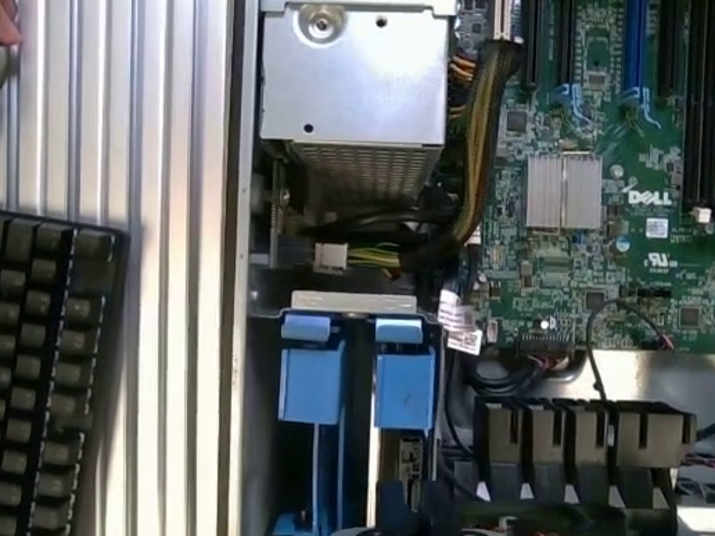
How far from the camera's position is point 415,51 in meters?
0.184

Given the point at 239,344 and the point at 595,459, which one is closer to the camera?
the point at 239,344

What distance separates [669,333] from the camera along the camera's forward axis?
1.049 feet

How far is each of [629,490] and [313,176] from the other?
0.203 metres

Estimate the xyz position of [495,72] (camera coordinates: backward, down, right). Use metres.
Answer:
(-0.247, -0.088, 0.062)

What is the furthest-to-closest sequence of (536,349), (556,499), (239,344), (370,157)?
(536,349)
(556,499)
(370,157)
(239,344)

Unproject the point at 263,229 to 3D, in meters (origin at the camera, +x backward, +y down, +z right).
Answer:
(-0.200, -0.014, -0.034)

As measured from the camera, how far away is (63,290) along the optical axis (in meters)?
0.324

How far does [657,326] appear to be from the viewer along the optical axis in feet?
1.002

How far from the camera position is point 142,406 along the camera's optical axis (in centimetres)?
35.5

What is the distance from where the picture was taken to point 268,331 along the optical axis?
196 mm

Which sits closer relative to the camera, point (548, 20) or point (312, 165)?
point (312, 165)

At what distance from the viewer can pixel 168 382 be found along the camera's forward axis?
35.5cm

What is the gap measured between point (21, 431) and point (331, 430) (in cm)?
21.0

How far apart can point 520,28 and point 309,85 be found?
0.196 metres

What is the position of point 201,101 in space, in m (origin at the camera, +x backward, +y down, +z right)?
(-0.356, -0.107, -0.100)

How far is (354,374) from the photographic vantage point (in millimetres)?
212

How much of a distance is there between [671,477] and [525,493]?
0.229 ft

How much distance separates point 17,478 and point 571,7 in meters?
0.429

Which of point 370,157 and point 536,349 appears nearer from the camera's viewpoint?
point 370,157

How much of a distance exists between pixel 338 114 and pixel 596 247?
207 millimetres

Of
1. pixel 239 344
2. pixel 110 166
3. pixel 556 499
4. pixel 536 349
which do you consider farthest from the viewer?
pixel 110 166

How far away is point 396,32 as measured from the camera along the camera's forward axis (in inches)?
7.24
